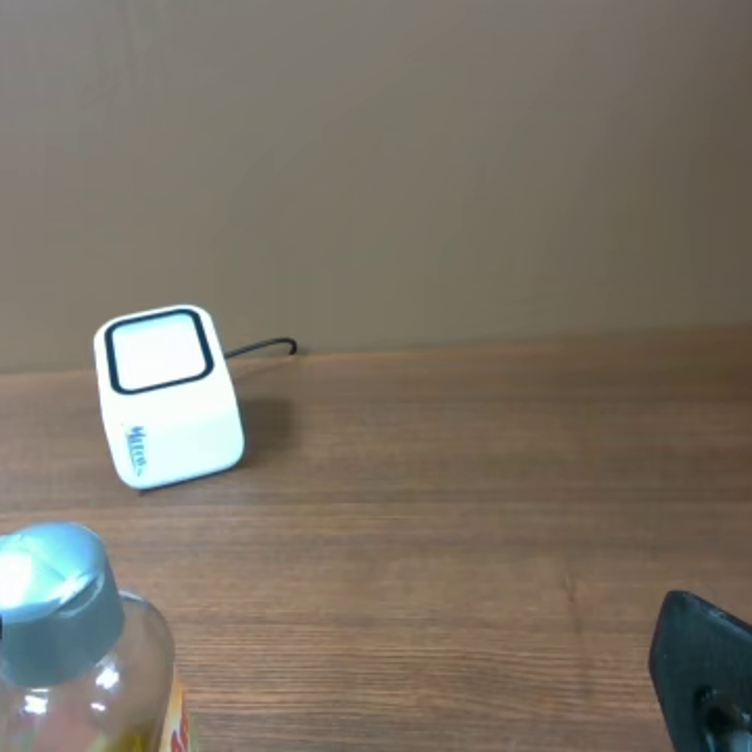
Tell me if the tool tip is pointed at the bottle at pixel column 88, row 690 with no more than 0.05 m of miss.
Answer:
nope
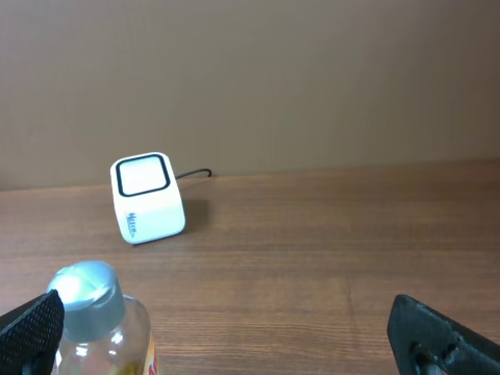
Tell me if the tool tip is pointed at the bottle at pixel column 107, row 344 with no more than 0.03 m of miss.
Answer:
nope
